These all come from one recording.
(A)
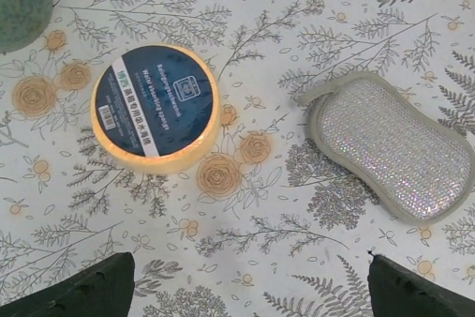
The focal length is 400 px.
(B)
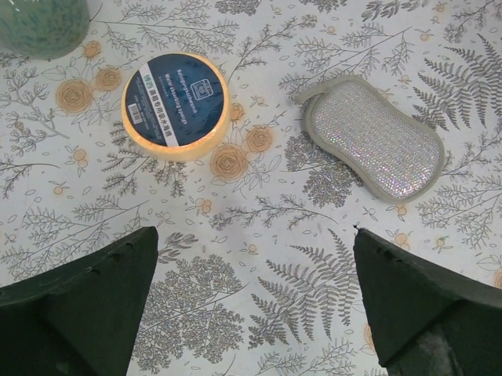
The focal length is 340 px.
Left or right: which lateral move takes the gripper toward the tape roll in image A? left
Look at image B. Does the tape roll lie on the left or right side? left
